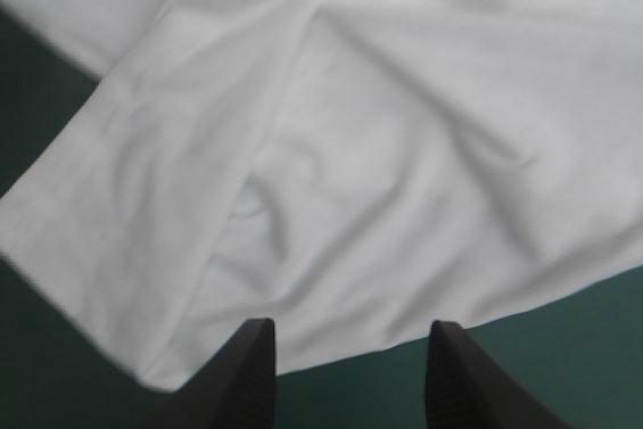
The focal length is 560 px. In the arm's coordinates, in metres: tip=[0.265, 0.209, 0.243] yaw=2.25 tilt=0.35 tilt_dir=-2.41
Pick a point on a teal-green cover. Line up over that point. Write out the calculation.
Teal-green cover: pixel (575, 341)
Spot straight below the gripper: (352, 275)
Offset right in the picture: about 0.107 m
Offset up in the picture: about -0.030 m
Picture right, in the arm's axes = (cos(yaw), sin(yaw)) = (cos(2.25), sin(2.25)) = (-0.628, 0.778)
Picture up, in the arm's axes = (-sin(yaw), cos(yaw)) = (-0.778, -0.628)
Move = offset right * picture right + offset up * picture up = 0.107 * (-0.628, 0.778) + (-0.030) * (-0.778, -0.628) = (-0.044, 0.102) m
Target = tip + move = (0.265, 0.209) + (-0.044, 0.102) = (0.221, 0.311) m
Distance to move = sqrt((-0.044)^2 + 0.102^2) = 0.111 m
Already lined up (within 0.02 m)? 0.111 >= 0.02, so no
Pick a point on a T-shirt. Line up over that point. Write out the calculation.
T-shirt: pixel (415, 158)
Spot straight below the gripper: (352, 275)
Offset right in the picture: about 0.029 m
Offset up in the picture: about 0.057 m
Picture right, in the arm's axes = (cos(yaw), sin(yaw)) = (cos(2.25), sin(2.25)) = (-0.628, 0.778)
Picture up, in the arm's axes = (-sin(yaw), cos(yaw)) = (-0.778, -0.628)
Move = offset right * picture right + offset up * picture up = 0.029 * (-0.628, 0.778) + 0.057 * (-0.778, -0.628) = (-0.063, -0.013) m
Target = tip + move = (0.265, 0.209) + (-0.063, -0.013) = (0.202, 0.196) m
Distance to move = sqrt((-0.063)^2 + (-0.013)^2) = 0.064 m
Already lined up (within 0.02 m)? 0.064 >= 0.02, so no
